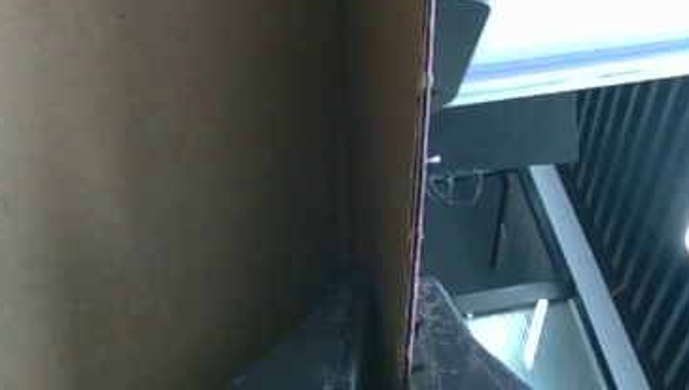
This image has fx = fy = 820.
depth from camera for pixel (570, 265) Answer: The camera's distance to pixel (570, 265) comes out to 4.41 m.
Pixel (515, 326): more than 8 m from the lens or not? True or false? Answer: False
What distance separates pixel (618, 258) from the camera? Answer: The distance from the camera to pixel (618, 258) is 4.24 m.
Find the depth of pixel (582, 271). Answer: Pixel (582, 271) has a depth from the camera of 4.39 m.
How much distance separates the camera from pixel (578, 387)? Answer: Along the camera's viewing axis, pixel (578, 387) is 4.19 m out.
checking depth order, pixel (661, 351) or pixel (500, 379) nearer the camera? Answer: Depth-wise, of pixel (661, 351) and pixel (500, 379), the nearer is pixel (500, 379).
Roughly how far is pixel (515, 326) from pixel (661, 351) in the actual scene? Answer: Measured point to point, pixel (515, 326) and pixel (661, 351) are 0.89 m apart.
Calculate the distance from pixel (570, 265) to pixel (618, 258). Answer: In the real scene, pixel (570, 265) and pixel (618, 258) are separated by 0.27 m, point to point.
